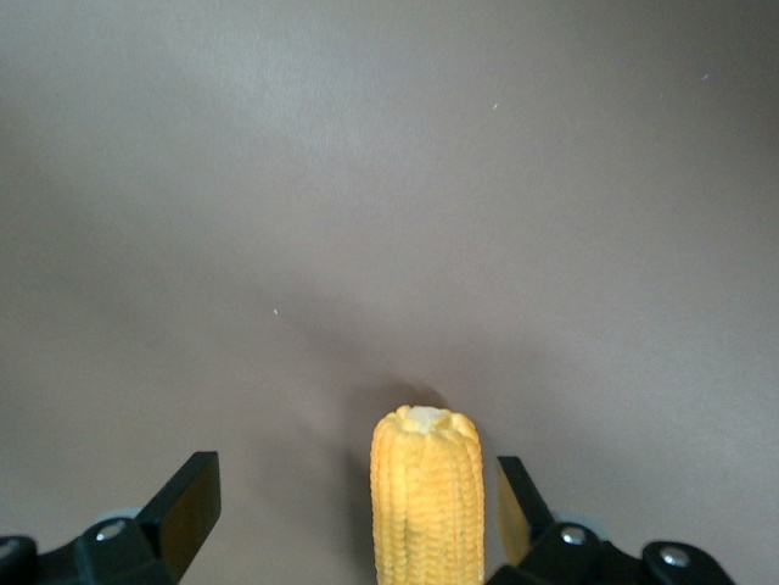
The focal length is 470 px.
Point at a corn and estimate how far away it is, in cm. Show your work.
Location: (426, 450)
Endpoints: (371, 495), (483, 495)
Apparent size = 483 - 371 = 112 px
True size ≈ 5.0 cm
Depth = focal length × true size / apparent size = 470 × 5.0 / 112 = 21.0 cm
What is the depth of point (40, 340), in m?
0.247
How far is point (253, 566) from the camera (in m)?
0.253
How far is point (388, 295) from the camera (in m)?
0.235
